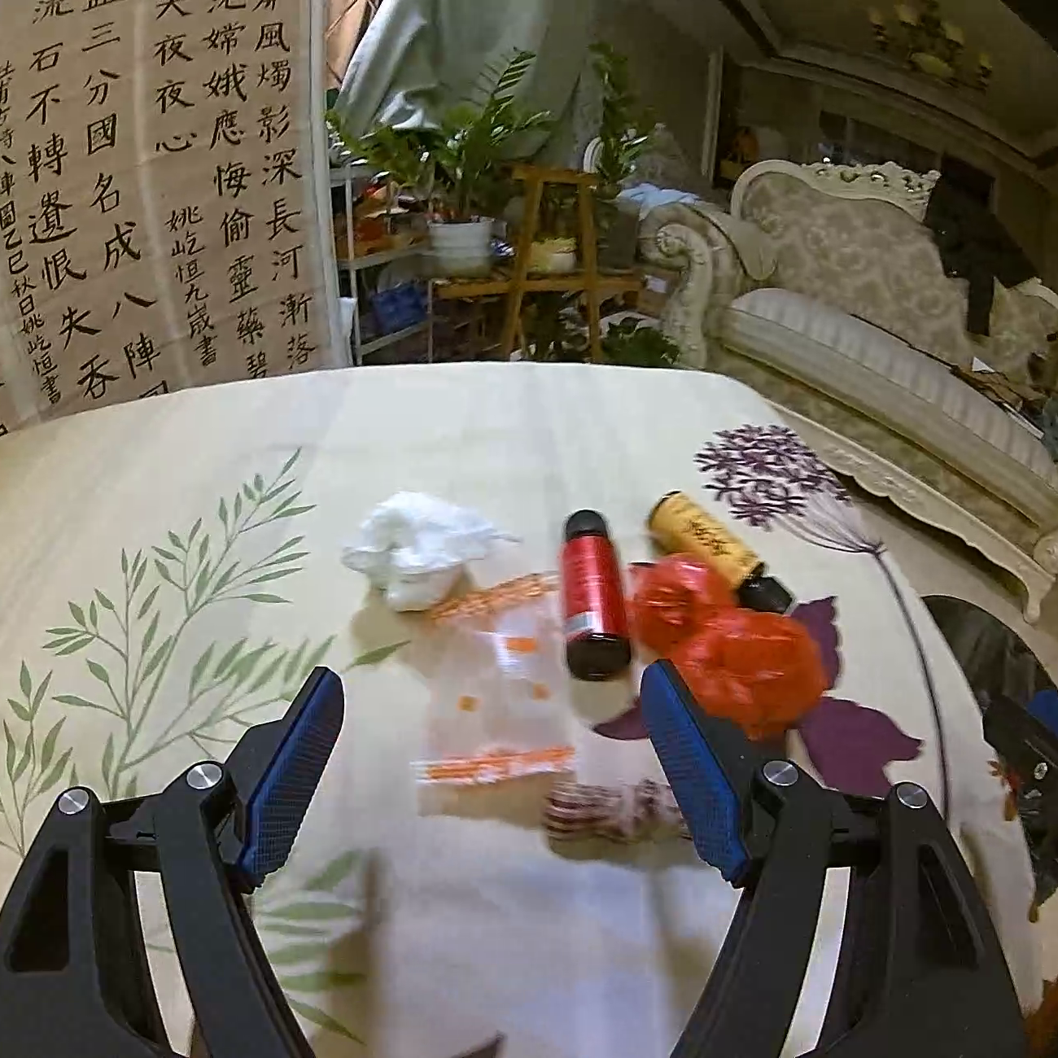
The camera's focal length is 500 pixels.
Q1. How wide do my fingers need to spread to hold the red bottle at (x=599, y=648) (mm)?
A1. Roughly 21 millimeters.

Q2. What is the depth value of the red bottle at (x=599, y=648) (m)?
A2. 0.154 meters from the camera.

